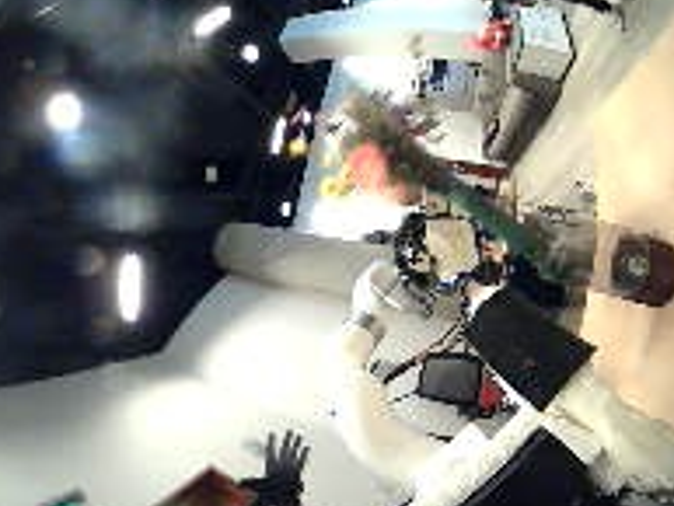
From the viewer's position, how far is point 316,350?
7.620 ft

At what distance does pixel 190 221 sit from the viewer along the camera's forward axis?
3.024 metres

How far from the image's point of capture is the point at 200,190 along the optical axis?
3.100 meters

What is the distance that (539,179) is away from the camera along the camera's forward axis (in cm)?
235.0

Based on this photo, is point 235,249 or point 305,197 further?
point 305,197

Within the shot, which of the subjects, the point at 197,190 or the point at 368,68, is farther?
the point at 368,68

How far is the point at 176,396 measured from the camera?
180.5 cm

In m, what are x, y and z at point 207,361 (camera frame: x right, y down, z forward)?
(-1.239, 0.997, 2.243)

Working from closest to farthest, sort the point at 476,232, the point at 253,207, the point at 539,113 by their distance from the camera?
the point at 476,232
the point at 539,113
the point at 253,207

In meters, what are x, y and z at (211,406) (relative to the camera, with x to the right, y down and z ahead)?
(-1.004, 1.170, 1.751)

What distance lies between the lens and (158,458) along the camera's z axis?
1184 millimetres

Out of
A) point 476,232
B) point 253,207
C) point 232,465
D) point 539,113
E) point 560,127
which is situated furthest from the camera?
point 253,207

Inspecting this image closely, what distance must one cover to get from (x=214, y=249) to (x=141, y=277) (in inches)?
37.69

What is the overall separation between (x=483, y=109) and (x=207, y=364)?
462.2 cm

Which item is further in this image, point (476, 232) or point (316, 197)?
point (316, 197)

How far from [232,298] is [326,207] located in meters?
2.173

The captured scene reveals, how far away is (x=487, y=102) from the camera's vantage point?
3024 millimetres

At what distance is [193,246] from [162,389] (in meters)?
1.795

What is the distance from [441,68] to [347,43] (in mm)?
1505

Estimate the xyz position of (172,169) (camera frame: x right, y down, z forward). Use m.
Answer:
(-1.838, -0.952, 2.643)

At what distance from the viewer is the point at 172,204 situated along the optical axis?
8.959 feet

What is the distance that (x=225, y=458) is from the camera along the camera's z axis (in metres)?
1.321

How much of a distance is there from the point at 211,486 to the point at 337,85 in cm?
598.9
